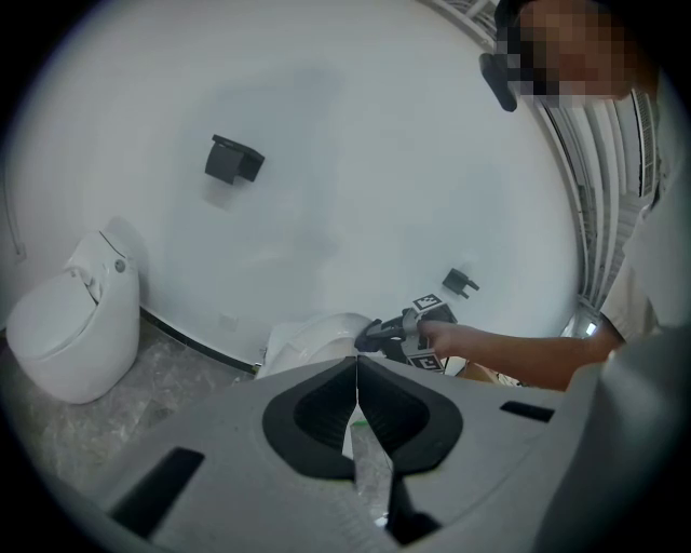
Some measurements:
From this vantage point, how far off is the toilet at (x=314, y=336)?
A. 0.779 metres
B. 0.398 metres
B

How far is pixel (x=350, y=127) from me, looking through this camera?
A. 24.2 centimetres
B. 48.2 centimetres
B

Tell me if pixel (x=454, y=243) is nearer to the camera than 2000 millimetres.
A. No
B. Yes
B

